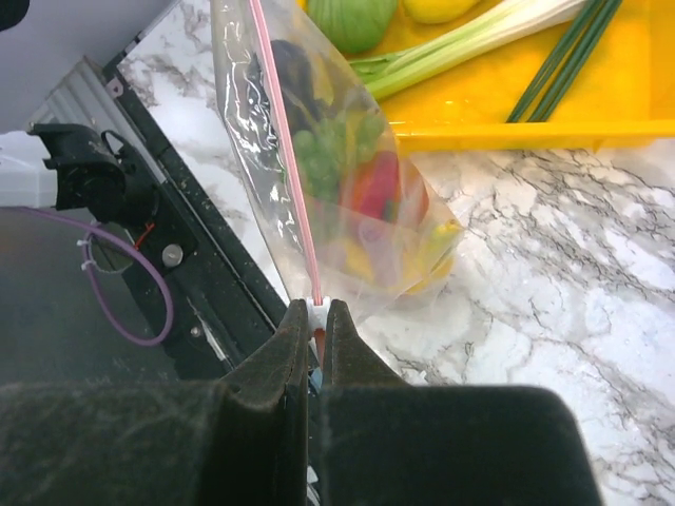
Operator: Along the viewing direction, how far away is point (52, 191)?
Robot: roughly 0.404 meters
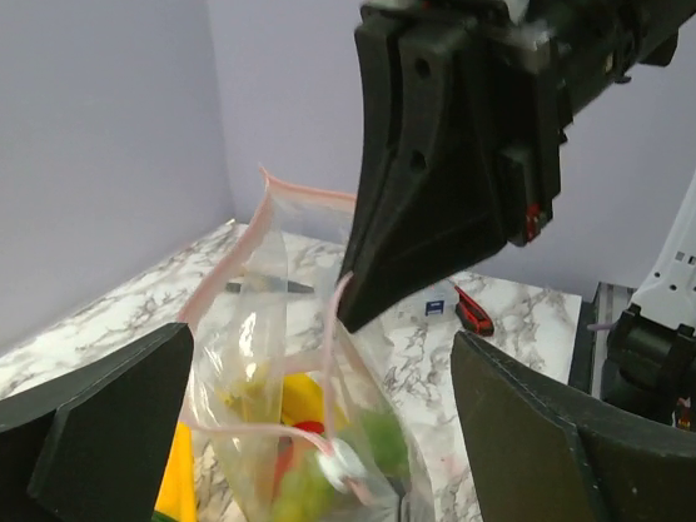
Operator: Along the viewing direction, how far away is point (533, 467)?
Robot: roughly 0.086 meters
